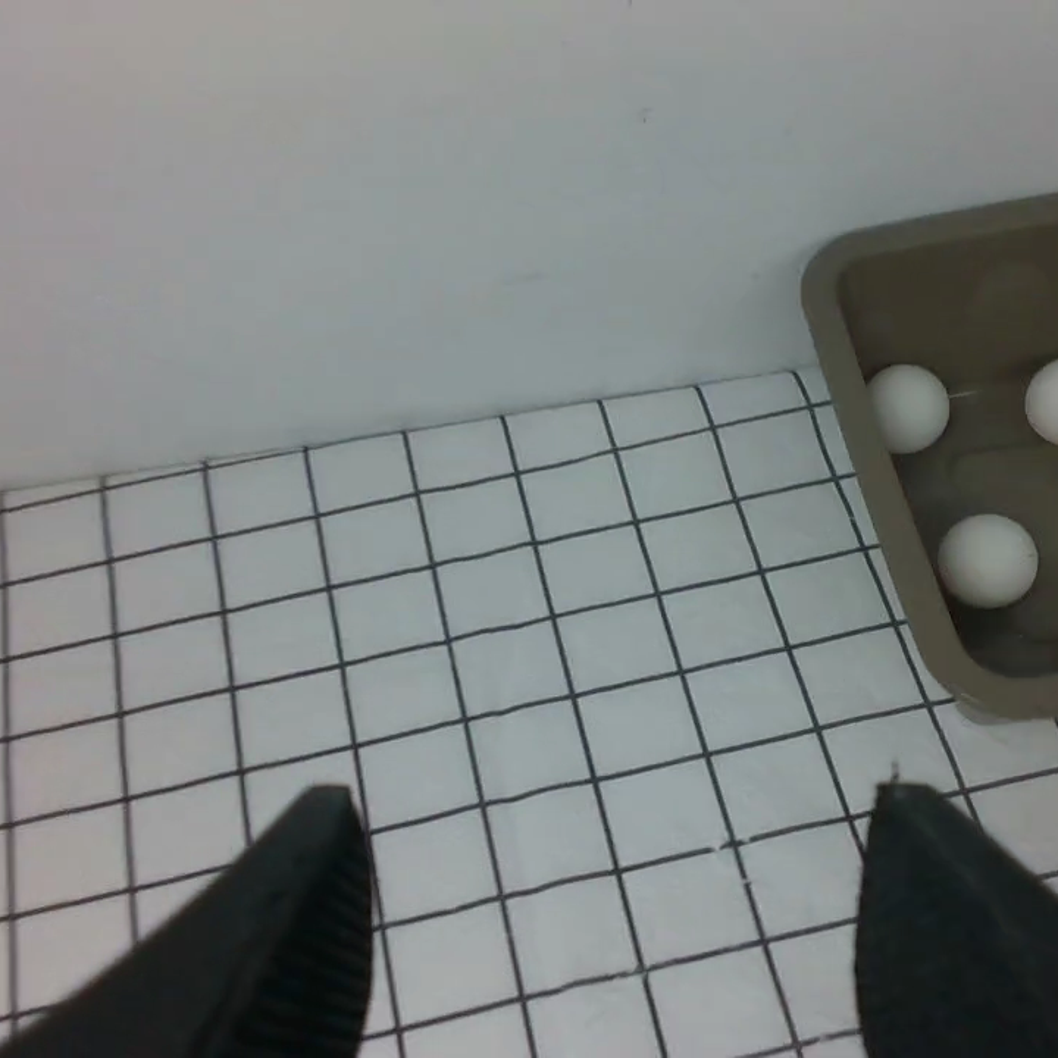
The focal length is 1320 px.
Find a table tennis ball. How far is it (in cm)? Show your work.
Pixel: (986, 553)
Opposite edges: (988, 515), (988, 607)
Size in the image = 607 − 515 = 92 px
True size ≈ 4.0 cm
Distance = focal length × true size / size in the image = 1320 × 4.0 / 92 = 57.4 cm
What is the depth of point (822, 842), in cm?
53.9
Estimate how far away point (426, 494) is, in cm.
66.1
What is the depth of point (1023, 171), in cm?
56.4
